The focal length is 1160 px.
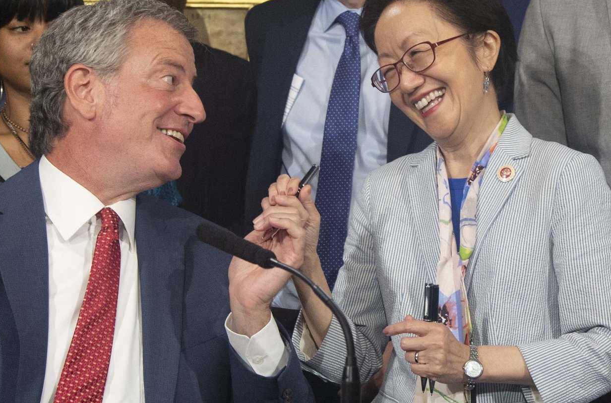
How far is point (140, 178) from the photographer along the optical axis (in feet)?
7.82

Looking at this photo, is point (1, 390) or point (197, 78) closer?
point (1, 390)

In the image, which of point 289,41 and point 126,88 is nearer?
point 126,88

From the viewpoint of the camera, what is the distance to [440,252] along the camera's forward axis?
95.5 inches

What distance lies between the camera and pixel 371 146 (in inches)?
124

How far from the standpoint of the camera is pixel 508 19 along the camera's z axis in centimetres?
258

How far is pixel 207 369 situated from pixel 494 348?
55cm

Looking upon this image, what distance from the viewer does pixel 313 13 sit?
341 centimetres

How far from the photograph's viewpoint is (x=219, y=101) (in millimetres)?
3452

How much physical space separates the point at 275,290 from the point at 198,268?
31 cm

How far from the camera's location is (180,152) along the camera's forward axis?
2428 millimetres

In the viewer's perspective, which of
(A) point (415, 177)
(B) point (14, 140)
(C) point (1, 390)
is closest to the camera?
(C) point (1, 390)

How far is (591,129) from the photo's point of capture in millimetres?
2944

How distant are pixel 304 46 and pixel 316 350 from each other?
1.15 metres

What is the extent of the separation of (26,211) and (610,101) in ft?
4.86

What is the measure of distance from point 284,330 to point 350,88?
0.92m

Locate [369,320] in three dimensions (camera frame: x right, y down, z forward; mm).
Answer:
(141, 263, 2582)

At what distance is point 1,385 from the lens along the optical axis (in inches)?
84.2

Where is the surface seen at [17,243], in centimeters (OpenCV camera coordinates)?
(-55, 8, 224)

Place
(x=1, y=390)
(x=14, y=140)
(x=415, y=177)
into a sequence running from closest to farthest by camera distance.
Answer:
(x=1, y=390) < (x=415, y=177) < (x=14, y=140)

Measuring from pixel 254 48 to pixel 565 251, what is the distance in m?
1.54

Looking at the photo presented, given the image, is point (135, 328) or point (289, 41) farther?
point (289, 41)

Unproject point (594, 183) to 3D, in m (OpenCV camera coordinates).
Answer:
(0.59, -0.04, 2.35)
